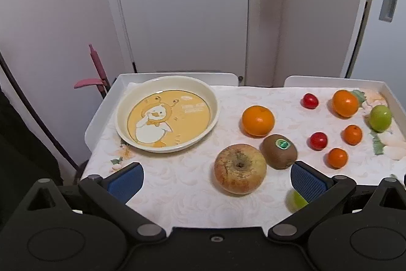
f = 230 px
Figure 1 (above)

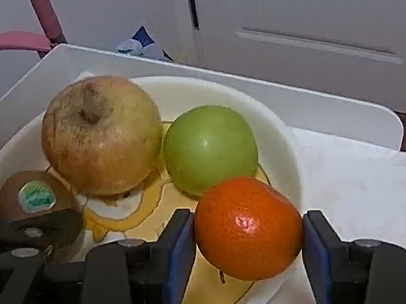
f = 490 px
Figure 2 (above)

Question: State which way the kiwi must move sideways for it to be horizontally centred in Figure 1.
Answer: left

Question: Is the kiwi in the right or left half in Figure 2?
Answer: left

